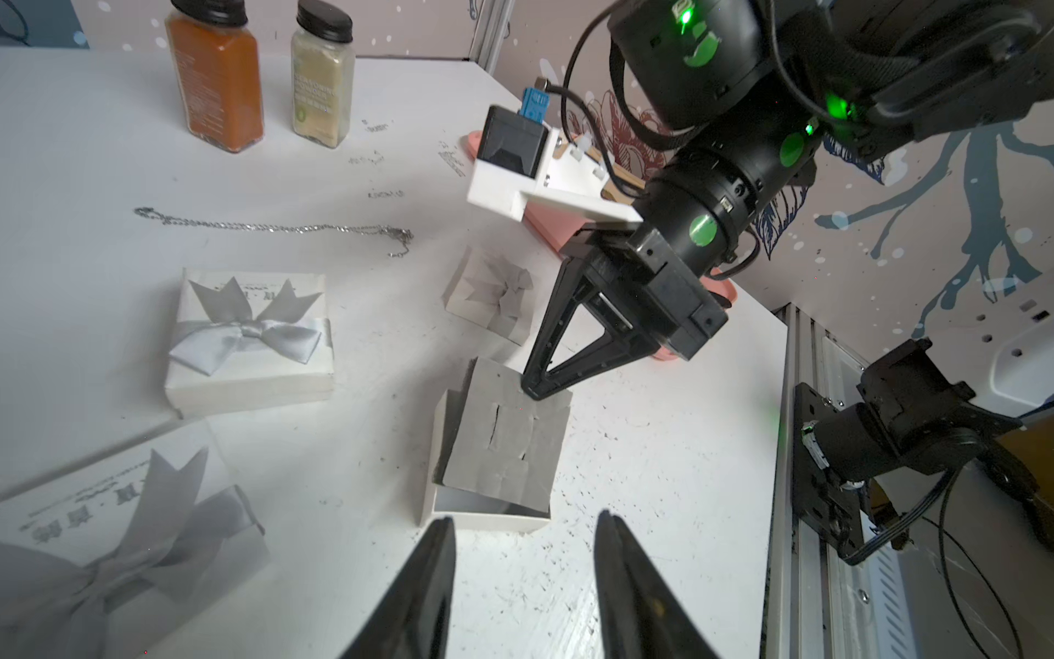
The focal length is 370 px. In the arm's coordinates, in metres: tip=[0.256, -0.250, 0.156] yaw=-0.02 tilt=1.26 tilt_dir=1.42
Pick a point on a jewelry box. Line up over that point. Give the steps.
Jewelry box: at (485, 517)
Going straight down, the gripper lands at: (416, 616)
Offset right in the image ≈ 0.027 m
Offset up in the image ≈ 0.044 m
Image right, in the arm's axes = (cos(yaw), sin(yaw)) = (cos(-0.02), sin(-0.02)) = (1.000, -0.020)
Image up, in the arm's axes = (-sin(yaw), cos(yaw)) = (0.020, 1.000)
Move = offset right · image right + offset up · image up = 0.027 · (1.000, -0.020) + 0.044 · (0.020, 1.000) = (0.028, 0.043) m
New position = tip + move = (0.256, -0.250) + (0.028, 0.043) = (0.284, -0.207) m
Distance to move = √(0.028² + 0.043²) = 0.051 m
Lined up before the move (within 0.02 m)? 0.051 ≥ 0.02, so no
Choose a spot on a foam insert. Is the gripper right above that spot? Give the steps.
Foam insert: at (505, 440)
Going straight down, the gripper lands at: (416, 616)
Offset right in the image ≈ 0.026 m
Offset up in the image ≈ 0.072 m
Image right, in the arm's axes = (cos(yaw), sin(yaw)) = (cos(-0.02), sin(-0.02)) = (1.000, -0.020)
Image up, in the arm's axes = (-sin(yaw), cos(yaw)) = (0.020, 1.000)
Move = offset right · image right + offset up · image up = 0.026 · (1.000, -0.020) + 0.072 · (0.020, 1.000) = (0.027, 0.071) m
New position = tip + move = (0.256, -0.250) + (0.027, 0.071) = (0.283, -0.179) m
Distance to move = √(0.027² + 0.071²) = 0.076 m
Lined up (within 0.02 m)? 0.076 ≥ 0.02, so no
